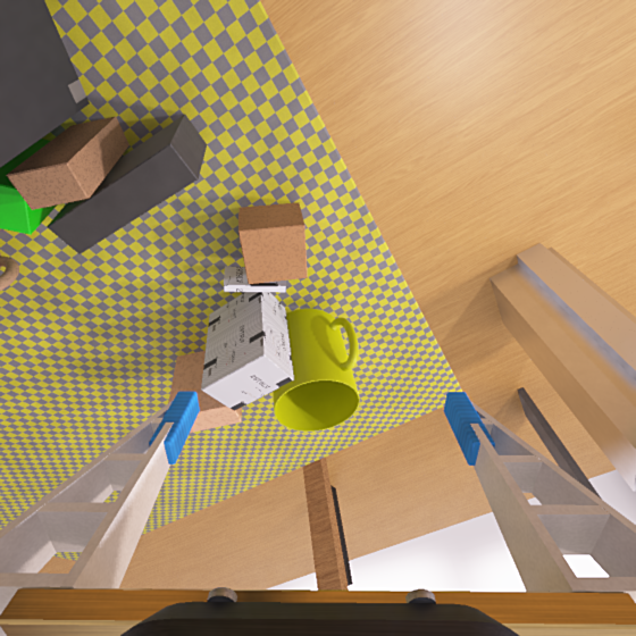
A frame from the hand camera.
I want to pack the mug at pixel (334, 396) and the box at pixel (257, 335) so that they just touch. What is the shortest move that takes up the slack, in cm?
0.9

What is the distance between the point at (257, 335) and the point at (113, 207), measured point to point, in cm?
16.6

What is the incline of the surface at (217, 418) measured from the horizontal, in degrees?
0

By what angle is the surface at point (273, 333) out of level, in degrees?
90

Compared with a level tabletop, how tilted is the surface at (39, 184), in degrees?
0

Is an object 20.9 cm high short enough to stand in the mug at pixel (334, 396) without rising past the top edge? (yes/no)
No.

